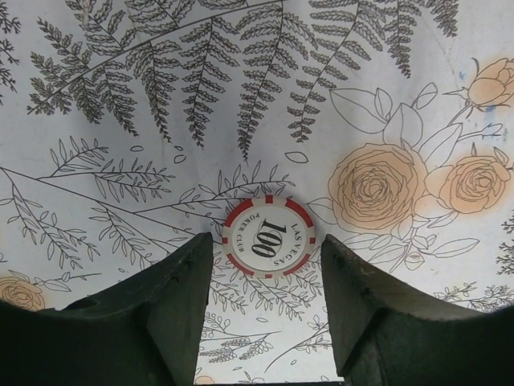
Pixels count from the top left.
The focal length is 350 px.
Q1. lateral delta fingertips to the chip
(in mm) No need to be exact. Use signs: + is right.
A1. +2

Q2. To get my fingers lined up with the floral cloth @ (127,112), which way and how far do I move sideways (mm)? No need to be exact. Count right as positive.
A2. -52

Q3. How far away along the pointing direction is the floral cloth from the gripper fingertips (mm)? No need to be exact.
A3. 26

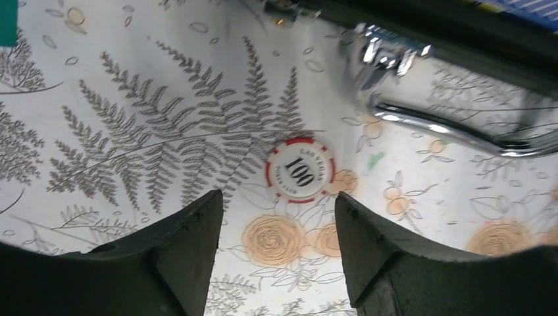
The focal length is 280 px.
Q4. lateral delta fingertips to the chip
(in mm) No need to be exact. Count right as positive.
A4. +14

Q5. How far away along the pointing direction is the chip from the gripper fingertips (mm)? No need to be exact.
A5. 22

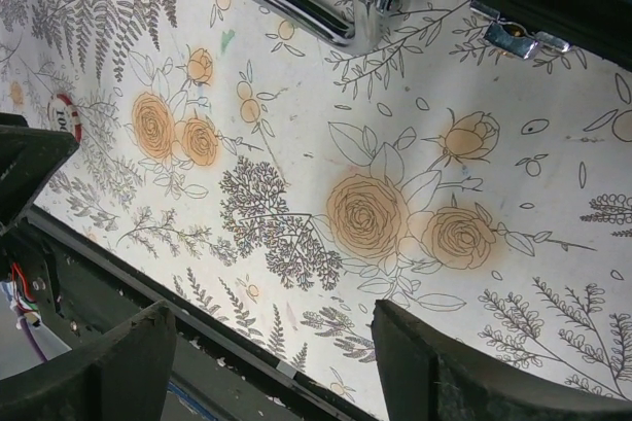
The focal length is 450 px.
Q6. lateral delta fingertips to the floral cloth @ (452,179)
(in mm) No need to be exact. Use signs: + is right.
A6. +69

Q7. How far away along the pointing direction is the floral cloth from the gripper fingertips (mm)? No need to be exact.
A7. 49

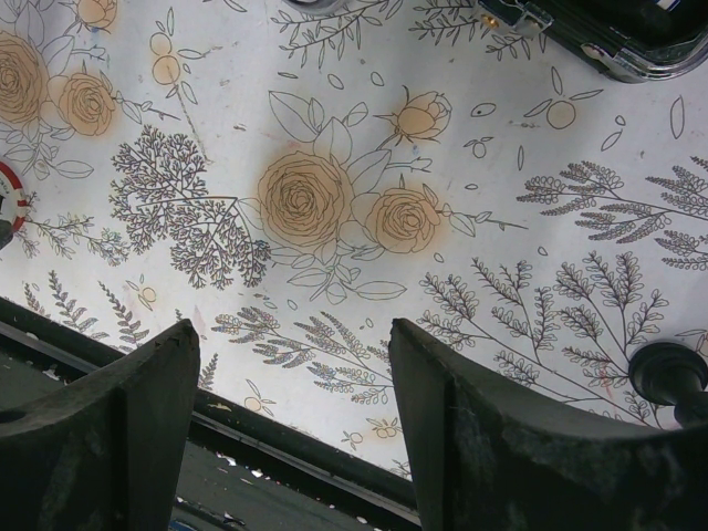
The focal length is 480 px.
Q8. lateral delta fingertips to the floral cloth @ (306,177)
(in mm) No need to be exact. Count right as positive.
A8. +5

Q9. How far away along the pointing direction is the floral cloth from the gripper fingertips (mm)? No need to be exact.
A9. 72

